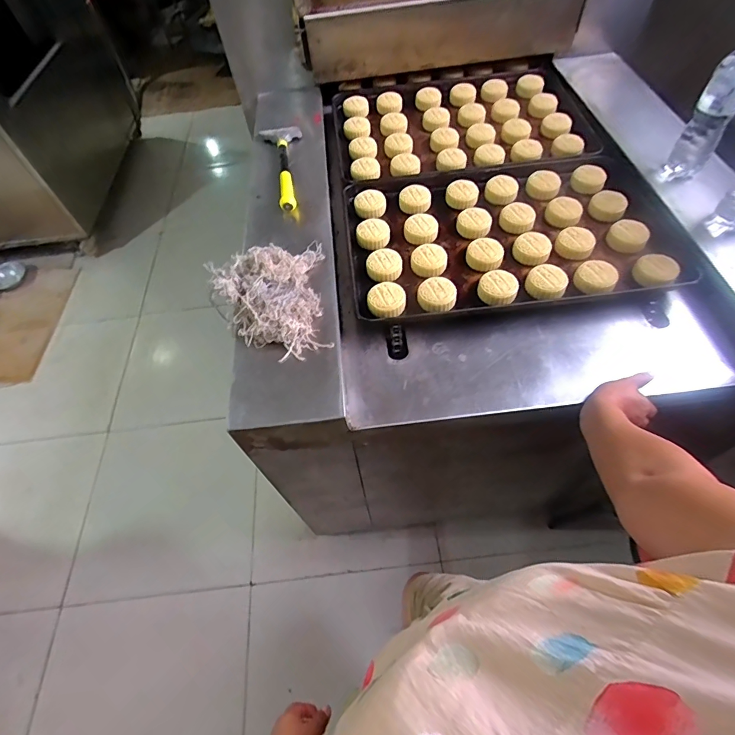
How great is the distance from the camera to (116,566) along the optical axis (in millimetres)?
1335

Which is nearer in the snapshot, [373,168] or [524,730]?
[524,730]

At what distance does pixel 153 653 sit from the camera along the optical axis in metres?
1.25

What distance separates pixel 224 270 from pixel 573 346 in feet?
1.99

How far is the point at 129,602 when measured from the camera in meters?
1.30

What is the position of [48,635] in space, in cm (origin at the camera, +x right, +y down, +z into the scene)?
(-96.4, 80.9, 124.6)

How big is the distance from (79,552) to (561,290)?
1618 mm

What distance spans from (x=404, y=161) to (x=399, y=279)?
12.89 inches

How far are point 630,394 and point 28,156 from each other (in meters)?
2.30

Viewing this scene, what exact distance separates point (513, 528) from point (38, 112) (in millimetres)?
2526

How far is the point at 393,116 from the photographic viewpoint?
1.01 meters

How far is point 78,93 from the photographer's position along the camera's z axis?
2.02 m

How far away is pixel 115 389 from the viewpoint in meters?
1.74

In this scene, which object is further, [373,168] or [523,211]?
[373,168]

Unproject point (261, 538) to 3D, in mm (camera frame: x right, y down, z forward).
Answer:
(-351, 567, 1370)

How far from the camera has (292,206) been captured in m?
0.84

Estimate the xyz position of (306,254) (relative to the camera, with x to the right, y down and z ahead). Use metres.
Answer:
(-0.111, -0.207, 0.756)

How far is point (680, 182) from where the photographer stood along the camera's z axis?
34.17 inches

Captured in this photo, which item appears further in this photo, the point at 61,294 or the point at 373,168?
the point at 61,294

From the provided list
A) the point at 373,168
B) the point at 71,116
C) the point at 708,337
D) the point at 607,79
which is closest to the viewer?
the point at 708,337

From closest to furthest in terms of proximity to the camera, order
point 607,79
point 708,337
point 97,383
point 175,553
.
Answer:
point 708,337, point 607,79, point 175,553, point 97,383

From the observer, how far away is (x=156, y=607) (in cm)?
129.9

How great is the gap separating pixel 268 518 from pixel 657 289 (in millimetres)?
1257
